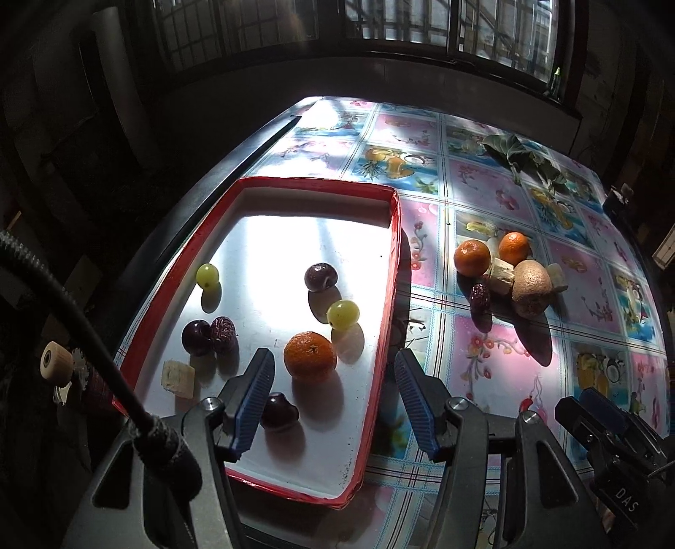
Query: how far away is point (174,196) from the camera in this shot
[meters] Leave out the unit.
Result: 1.415
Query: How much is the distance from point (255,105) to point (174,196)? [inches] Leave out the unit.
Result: 31.0
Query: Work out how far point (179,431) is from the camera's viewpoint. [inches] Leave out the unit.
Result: 2.4
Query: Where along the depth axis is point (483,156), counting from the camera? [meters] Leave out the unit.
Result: 0.386
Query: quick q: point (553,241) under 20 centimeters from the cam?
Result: no
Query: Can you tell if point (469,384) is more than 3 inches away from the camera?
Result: yes
